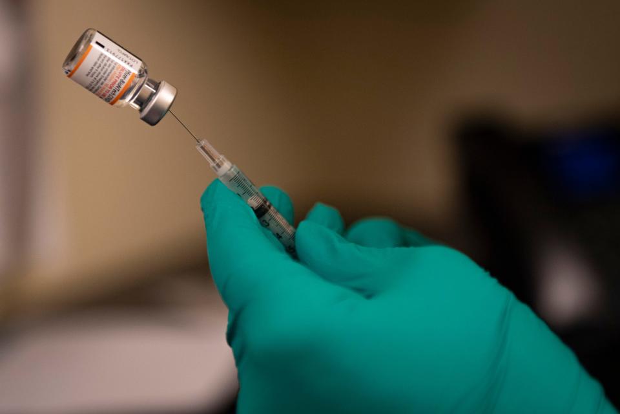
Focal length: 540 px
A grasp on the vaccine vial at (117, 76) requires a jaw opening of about 1.6cm.
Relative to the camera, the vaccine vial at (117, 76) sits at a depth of 15.8cm.
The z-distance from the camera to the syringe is 18.3cm.
